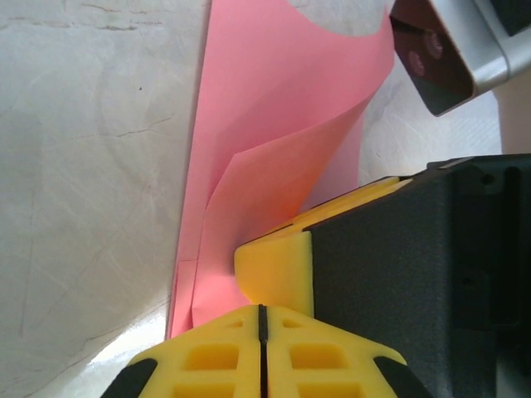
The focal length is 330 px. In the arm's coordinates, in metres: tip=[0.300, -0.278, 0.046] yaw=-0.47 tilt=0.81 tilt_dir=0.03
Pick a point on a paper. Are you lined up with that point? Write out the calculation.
Paper: pixel (288, 84)
Where the gripper would land if lowered vertically: (208, 295)
Offset right in the picture ≈ 0.037 m
Offset up in the picture ≈ 0.077 m
Picture right, in the arm's axes = (cos(yaw), sin(yaw)) = (cos(-0.47), sin(-0.47)) = (0.892, -0.453)
Picture up, in the arm's axes = (-sin(yaw), cos(yaw)) = (0.453, 0.892)
Move = offset right · picture right + offset up · picture up = 0.037 · (0.892, -0.453) + 0.077 · (0.453, 0.892) = (0.068, 0.052) m
Target = tip + move = (0.300, -0.278) + (0.068, 0.052) = (0.368, -0.226) m
Distance to move = √(0.068² + 0.052²) = 0.086 m
Lined up (within 0.02 m)? 0.086 ≥ 0.02, so no
